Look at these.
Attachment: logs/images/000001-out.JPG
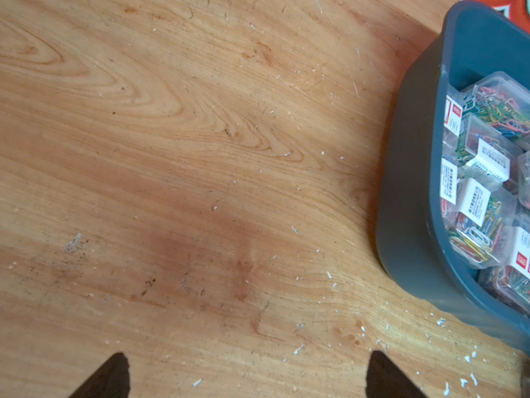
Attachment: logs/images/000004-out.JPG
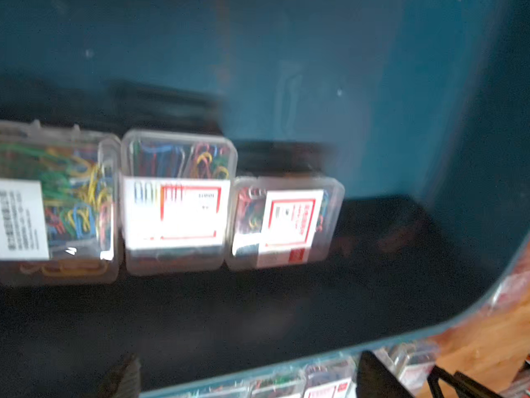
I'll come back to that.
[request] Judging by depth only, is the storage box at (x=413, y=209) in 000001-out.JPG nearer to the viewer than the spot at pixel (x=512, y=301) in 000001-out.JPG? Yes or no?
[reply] yes
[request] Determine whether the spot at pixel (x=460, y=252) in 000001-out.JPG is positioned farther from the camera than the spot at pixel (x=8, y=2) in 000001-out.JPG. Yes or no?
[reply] yes
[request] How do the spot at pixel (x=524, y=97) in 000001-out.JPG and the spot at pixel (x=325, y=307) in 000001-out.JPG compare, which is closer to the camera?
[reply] the spot at pixel (x=325, y=307) in 000001-out.JPG
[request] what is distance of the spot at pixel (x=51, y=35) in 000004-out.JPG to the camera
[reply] Estimated at 112 millimeters.
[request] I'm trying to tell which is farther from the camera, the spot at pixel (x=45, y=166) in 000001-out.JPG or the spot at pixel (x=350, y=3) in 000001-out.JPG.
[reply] The spot at pixel (x=350, y=3) in 000001-out.JPG is the farther one.
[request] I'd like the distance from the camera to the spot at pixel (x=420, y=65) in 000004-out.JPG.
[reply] It's roughly 184 millimeters from the lens.
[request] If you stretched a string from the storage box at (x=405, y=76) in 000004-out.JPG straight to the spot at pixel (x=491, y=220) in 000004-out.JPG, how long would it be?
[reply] roughly 104 millimeters
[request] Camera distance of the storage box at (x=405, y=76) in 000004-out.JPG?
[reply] 183 millimeters.
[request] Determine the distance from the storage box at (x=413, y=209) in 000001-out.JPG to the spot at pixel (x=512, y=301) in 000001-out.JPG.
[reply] approx 138 millimeters
